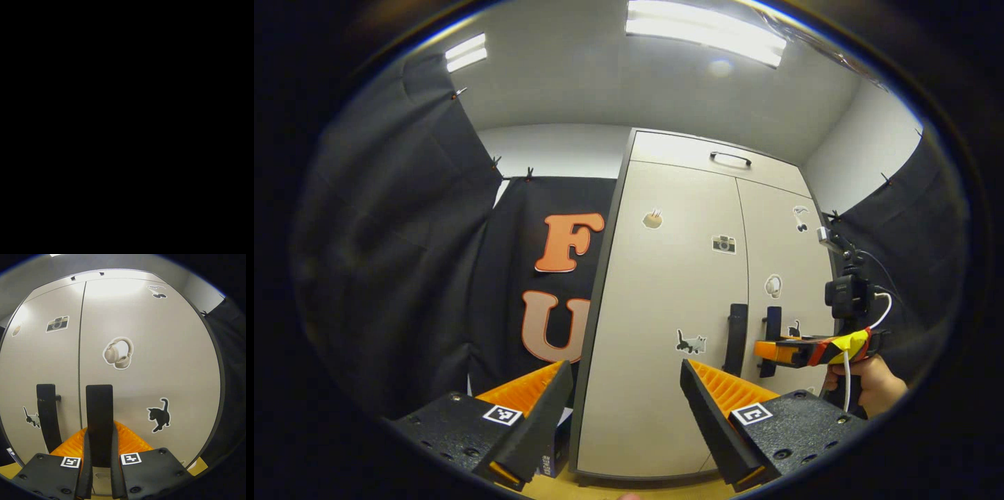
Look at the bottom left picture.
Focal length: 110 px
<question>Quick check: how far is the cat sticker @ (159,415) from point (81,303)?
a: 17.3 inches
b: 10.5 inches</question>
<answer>b</answer>
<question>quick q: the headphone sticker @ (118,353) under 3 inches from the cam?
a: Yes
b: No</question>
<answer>b</answer>
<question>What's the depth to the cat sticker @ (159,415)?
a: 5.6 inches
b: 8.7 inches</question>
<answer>a</answer>
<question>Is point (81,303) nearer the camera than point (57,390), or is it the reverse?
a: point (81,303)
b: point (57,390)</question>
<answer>b</answer>
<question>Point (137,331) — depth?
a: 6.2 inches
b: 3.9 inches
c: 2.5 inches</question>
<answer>a</answer>
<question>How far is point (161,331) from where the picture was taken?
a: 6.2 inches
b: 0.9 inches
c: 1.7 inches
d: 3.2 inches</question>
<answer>a</answer>
